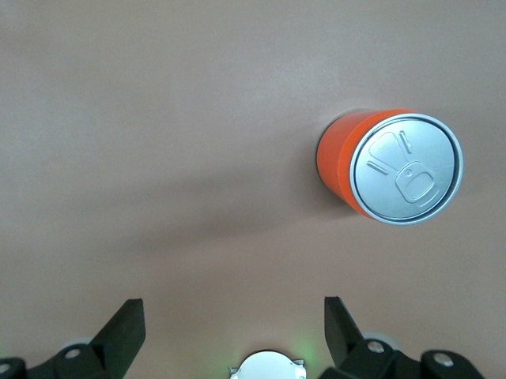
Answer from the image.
How much does the can @ (392, 162) measure along its longest side (inches)? Answer: 9.4 inches
Teleop here, how wide is the can @ (392, 162) so I can set the jaws (inches)? Answer: 6.6 inches
Find the depth of the can @ (392, 162). I need it in inches. Answer: 17.0 inches
